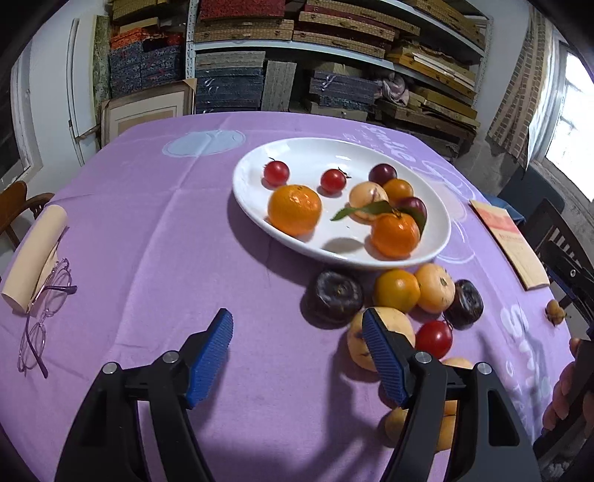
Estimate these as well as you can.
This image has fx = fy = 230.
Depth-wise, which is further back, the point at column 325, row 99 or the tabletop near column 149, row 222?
The point at column 325, row 99.
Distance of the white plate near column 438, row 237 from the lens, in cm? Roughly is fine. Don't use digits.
Twenty-one centimetres.
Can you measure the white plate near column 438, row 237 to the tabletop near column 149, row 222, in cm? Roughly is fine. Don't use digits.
Thirty-one centimetres.
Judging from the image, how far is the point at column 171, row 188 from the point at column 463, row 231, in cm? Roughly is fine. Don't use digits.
Forty-two centimetres.
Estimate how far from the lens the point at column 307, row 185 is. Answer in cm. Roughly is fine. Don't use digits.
Twenty-eight centimetres.
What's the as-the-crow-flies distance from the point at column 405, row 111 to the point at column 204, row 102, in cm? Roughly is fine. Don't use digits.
One hundred seventeen centimetres.
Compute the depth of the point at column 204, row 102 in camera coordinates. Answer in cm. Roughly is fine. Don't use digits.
One hundred three centimetres.
